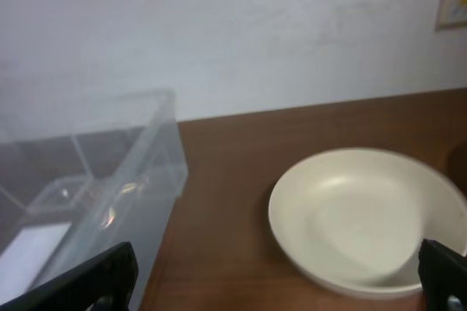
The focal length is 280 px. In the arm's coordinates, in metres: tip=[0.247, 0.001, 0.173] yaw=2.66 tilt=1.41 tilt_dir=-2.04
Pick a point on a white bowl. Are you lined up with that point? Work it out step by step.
White bowl: pixel (361, 201)
Going straight down, the gripper lands: below the image
Error right in the image ≈ 0.095 m
Error up in the image ≈ 0.212 m
Image right, in the arm's axes = (cos(yaw), sin(yaw)) = (cos(2.66), sin(2.66)) = (-0.886, 0.463)
Image up, in the arm's axes = (-sin(yaw), cos(yaw)) = (-0.463, -0.886)
Move = error right · image right + error up · image up = 0.095 · (-0.886, 0.463) + 0.212 · (-0.463, -0.886) = (-0.182, -0.144) m
Goal = tip + move = (0.247, 0.001) + (-0.182, -0.144) = (0.065, -0.143) m
Distance to move = √((-0.182)² + (-0.144)²) = 0.232 m
Lined up (within 0.02 m)? 0.232 ≥ 0.02, so no
